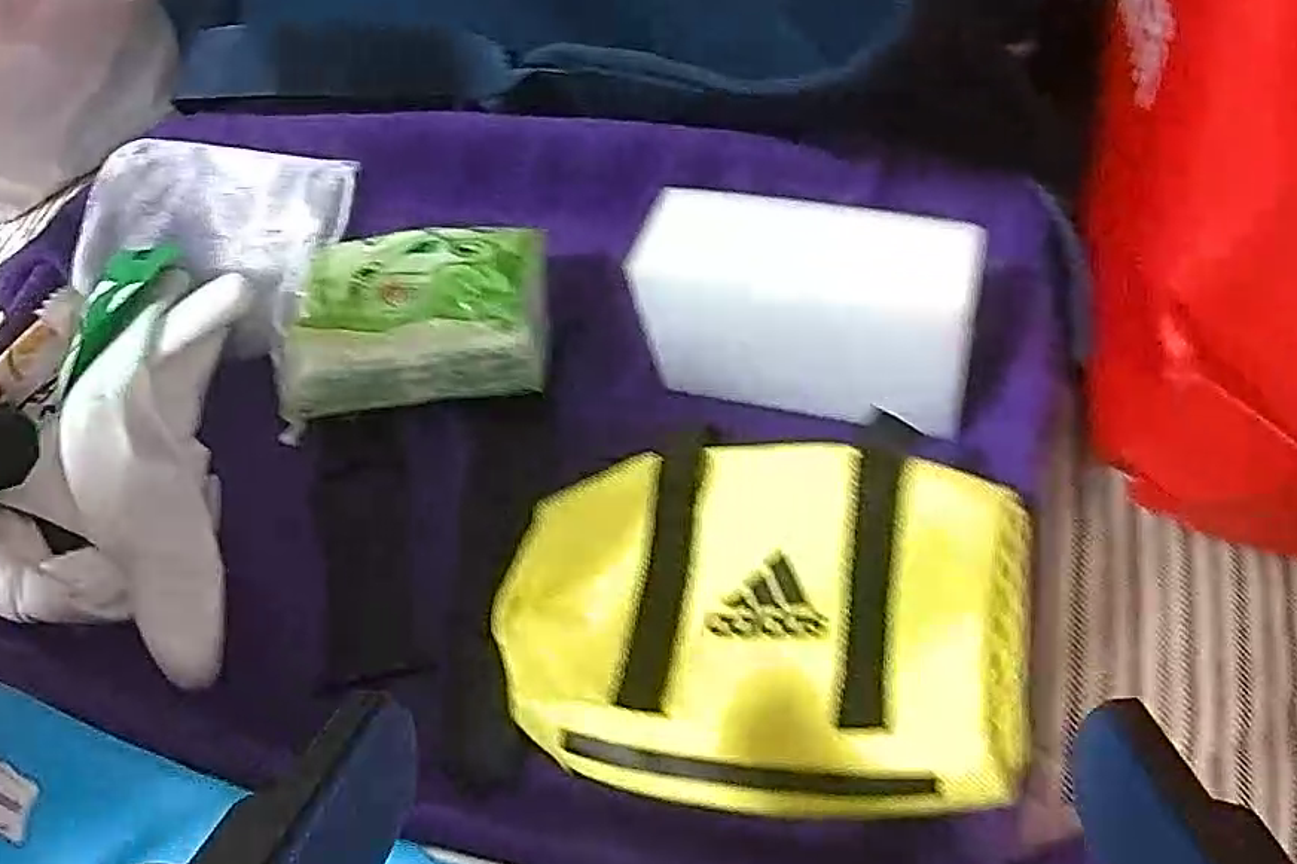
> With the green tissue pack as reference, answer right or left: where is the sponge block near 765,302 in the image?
right
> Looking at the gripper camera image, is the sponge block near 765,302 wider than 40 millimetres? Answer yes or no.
yes
